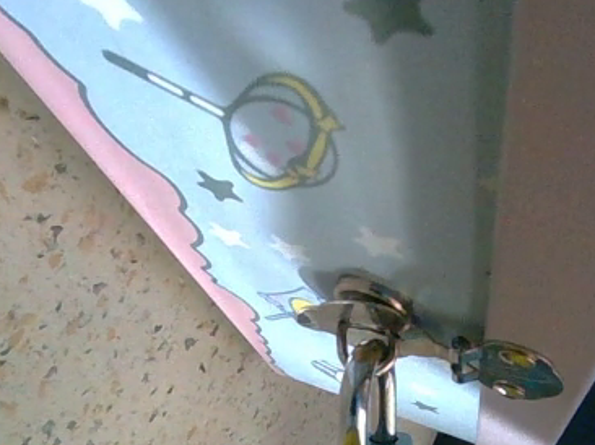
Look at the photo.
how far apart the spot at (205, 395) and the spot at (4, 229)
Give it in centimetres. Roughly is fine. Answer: 8
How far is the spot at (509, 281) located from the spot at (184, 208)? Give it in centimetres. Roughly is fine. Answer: 5
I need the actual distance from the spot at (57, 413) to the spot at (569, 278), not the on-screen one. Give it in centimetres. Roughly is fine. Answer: 9
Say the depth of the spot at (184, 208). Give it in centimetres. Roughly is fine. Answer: 10
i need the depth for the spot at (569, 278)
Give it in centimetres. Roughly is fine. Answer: 7
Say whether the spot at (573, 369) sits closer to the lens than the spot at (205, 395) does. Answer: yep
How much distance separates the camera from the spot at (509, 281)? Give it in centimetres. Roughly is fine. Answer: 8
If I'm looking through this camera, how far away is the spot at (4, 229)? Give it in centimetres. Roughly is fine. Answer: 10
